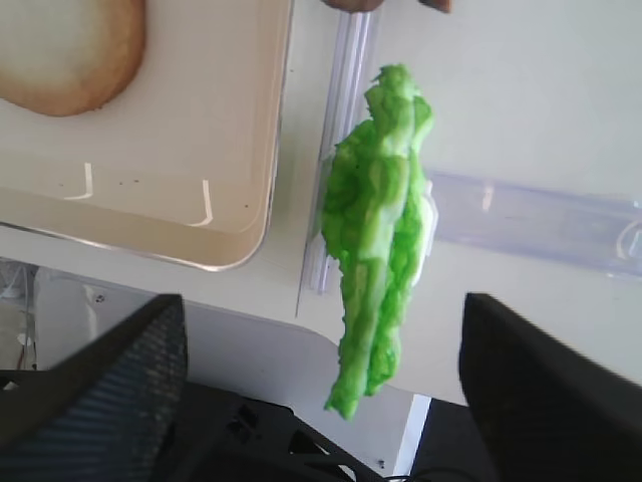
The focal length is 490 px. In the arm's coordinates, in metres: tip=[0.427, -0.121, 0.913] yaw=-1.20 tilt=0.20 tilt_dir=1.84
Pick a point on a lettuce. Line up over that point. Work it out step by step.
Lettuce: pixel (376, 231)
Where the gripper would land: (372, 186)
Error right in the picture ≈ 0.012 m
Error up in the picture ≈ 0.023 m (measured parallel to the ground, though from here the point appears below the landing spot)
Picture right, in the arm's axes = (cos(yaw), sin(yaw)) = (cos(-1.20), sin(-1.20)) = (0.362, -0.932)
Picture up, in the arm's axes = (-sin(yaw), cos(yaw)) = (0.932, 0.362)
Move = error right × picture right + error up × picture up = 0.012 × (0.362, -0.932) + 0.023 × (0.932, 0.362) = (0.026, -0.003) m
Goal = tip + move = (0.427, -0.121) + (0.026, -0.003) = (0.453, -0.124) m
Length of the move = √(0.026² + (-0.003)²) = 0.026 m
Lined up before the move (within 0.02 m)? 0.026 ≥ 0.02, so no
